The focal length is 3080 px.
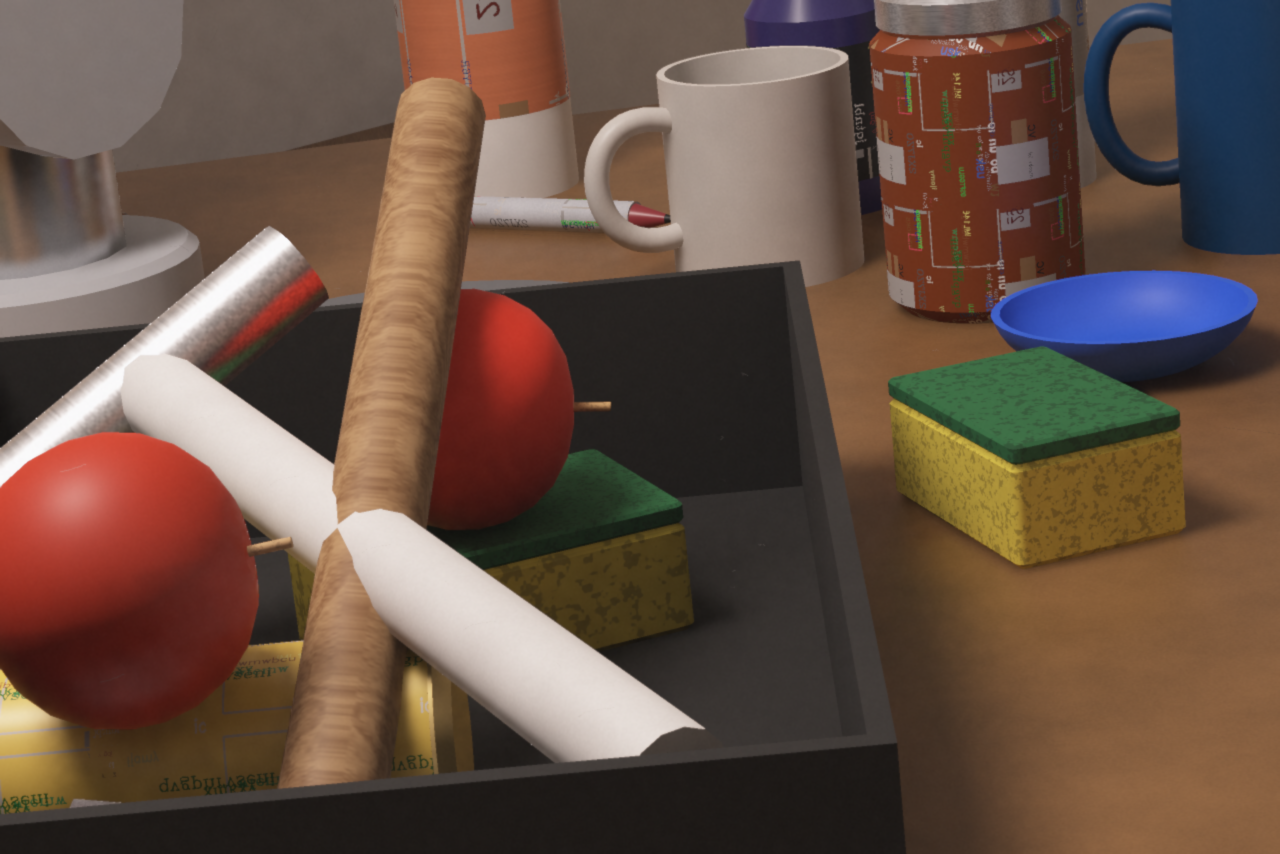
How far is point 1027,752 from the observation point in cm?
76.8

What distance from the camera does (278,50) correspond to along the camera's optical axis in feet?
15.492

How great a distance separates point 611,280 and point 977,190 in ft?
0.702

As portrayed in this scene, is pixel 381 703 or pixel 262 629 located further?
pixel 262 629

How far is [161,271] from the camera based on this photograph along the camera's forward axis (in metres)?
1.218

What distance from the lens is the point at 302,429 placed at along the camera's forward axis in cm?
96.9

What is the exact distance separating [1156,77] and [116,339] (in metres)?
0.727

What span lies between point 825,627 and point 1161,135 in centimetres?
61.9

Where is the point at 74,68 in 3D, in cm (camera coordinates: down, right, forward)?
(-13.8, -21.8, 118.7)

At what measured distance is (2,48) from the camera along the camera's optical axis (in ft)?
3.808

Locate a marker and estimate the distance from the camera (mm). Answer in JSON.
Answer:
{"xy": [554, 214], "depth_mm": 1340}

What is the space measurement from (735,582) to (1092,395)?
12.2cm

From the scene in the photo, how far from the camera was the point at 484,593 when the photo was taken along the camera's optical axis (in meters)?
0.692

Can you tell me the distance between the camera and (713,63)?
1.259 meters

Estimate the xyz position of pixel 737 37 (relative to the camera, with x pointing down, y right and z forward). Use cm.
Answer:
(-56.0, 14.0, 442.6)

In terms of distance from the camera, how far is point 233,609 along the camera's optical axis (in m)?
0.686

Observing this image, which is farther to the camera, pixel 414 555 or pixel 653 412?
pixel 653 412

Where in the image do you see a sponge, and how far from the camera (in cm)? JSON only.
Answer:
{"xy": [1038, 455], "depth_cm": 88.2}

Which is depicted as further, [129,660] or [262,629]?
[262,629]
